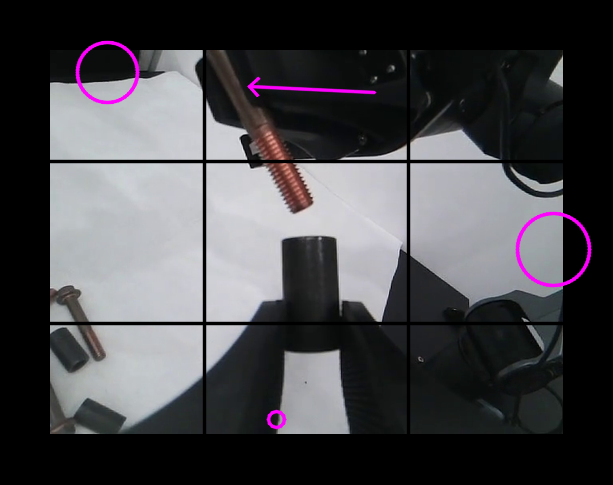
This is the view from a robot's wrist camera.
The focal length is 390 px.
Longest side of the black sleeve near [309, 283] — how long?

about 3.4 centimetres

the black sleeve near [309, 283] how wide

about 1.7 centimetres

